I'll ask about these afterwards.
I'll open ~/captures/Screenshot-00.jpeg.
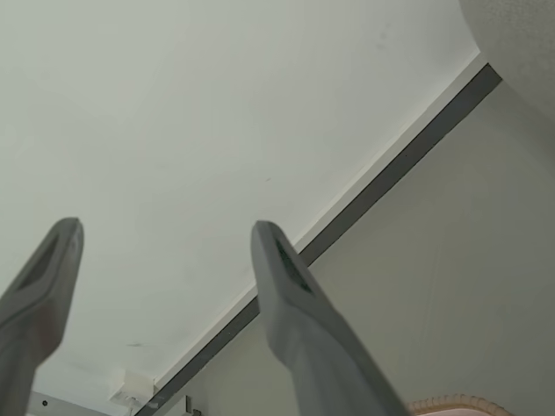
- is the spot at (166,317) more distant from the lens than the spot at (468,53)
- Yep.
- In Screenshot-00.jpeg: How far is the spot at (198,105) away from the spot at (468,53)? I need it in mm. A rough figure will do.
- 409 millimeters.
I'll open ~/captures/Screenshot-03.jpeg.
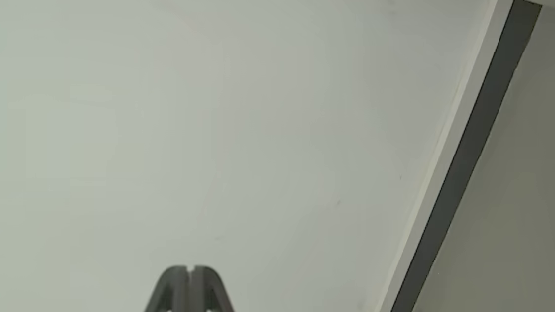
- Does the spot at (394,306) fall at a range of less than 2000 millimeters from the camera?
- Yep.
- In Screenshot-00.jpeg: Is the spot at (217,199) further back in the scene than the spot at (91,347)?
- Nope.
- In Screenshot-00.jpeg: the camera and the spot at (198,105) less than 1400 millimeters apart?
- Yep.
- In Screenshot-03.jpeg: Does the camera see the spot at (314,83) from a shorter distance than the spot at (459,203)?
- Yep.
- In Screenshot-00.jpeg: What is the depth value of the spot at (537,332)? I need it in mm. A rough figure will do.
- 544 millimeters.
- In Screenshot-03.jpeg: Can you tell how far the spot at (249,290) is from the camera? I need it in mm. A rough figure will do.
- 798 millimeters.
